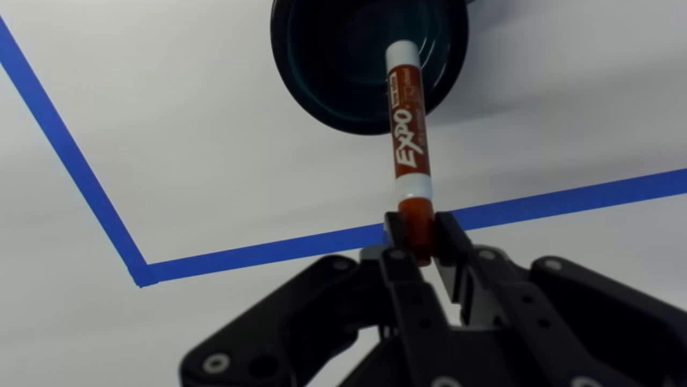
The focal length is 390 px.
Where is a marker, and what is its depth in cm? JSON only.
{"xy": [404, 76], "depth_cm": 20.3}
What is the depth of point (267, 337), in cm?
9.1
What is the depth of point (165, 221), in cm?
38.3
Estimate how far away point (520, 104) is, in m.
0.304
